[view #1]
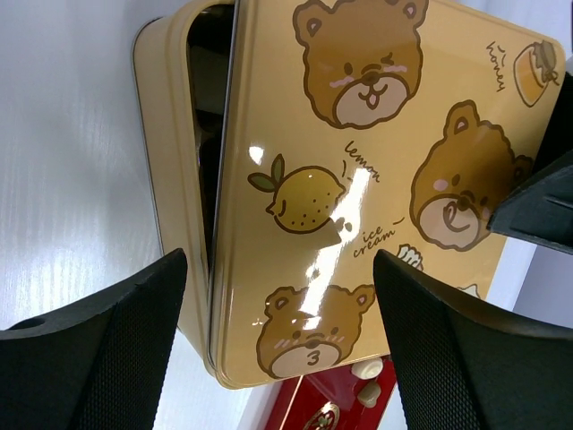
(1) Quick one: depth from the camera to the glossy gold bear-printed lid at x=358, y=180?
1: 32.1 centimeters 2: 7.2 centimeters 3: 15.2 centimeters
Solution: 3
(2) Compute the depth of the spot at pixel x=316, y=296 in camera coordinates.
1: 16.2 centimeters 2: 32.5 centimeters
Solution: 1
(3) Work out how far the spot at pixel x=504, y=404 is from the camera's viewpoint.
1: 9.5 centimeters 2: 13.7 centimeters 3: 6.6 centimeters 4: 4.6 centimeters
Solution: 3
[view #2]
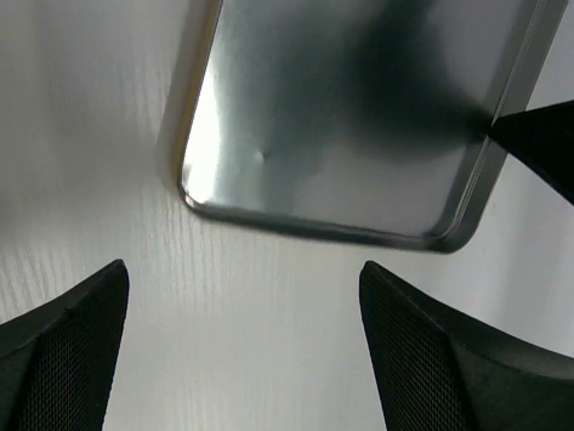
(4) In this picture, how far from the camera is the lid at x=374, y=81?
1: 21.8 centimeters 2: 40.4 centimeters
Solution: 1
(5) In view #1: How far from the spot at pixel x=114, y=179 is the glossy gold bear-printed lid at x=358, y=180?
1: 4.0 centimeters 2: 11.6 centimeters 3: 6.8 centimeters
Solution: 2
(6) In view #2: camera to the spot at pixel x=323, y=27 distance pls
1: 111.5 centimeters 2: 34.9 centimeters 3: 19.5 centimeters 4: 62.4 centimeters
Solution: 3
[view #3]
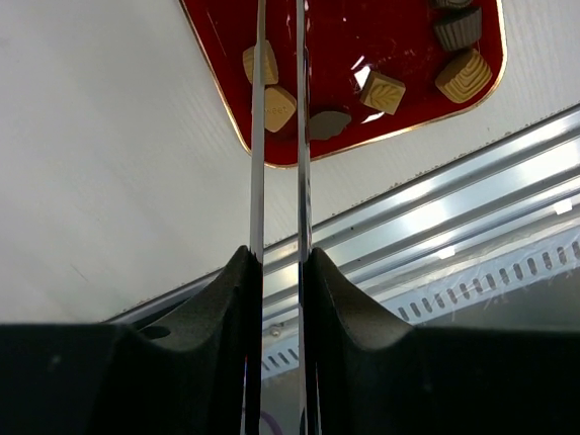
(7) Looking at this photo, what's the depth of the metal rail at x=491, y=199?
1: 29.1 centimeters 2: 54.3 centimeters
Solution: 1
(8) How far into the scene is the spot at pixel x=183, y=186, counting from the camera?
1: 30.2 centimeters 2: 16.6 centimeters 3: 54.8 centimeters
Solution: 1
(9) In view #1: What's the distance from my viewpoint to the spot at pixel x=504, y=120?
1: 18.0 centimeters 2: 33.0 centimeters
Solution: 1
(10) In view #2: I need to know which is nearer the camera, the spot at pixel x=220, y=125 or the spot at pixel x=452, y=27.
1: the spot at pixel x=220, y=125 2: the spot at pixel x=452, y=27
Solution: 1
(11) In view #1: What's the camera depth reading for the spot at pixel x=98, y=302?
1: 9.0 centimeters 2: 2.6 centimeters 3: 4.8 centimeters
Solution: 1
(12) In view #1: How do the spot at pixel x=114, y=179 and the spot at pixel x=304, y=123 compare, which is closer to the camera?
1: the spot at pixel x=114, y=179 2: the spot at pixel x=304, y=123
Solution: 2
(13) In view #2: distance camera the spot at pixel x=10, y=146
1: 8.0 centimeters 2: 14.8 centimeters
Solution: 2
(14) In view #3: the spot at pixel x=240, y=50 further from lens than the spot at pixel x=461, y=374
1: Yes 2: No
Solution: 1
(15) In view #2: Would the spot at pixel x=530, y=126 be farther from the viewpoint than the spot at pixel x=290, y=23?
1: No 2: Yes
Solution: 2
